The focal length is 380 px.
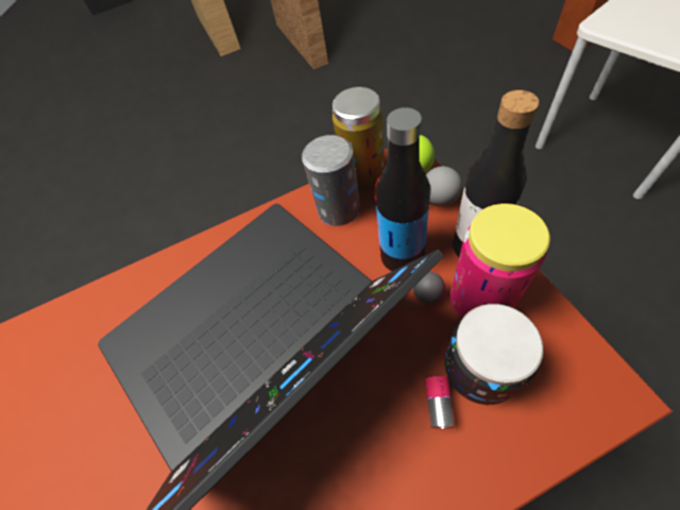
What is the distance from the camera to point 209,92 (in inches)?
78.49

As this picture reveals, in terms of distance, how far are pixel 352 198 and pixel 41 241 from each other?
5.399 ft

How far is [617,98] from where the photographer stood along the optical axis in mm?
1588

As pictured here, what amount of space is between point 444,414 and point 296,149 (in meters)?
1.464

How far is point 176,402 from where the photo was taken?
1.483 feet

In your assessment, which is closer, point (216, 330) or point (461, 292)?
point (461, 292)

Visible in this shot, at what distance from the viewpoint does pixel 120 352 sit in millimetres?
497

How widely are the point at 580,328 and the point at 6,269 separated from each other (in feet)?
6.411

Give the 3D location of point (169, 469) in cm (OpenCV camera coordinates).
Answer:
(-18.7, 23.5, 41.7)

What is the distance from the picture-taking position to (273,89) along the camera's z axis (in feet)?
6.348

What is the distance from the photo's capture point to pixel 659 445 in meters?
0.945

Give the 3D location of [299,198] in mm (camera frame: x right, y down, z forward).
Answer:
(-66, -91, 613)

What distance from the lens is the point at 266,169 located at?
64.55 inches

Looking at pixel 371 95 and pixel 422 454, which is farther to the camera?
pixel 371 95

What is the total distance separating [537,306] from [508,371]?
0.528ft

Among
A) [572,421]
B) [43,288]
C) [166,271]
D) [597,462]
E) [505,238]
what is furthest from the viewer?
[43,288]

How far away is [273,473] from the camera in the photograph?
16.17 inches
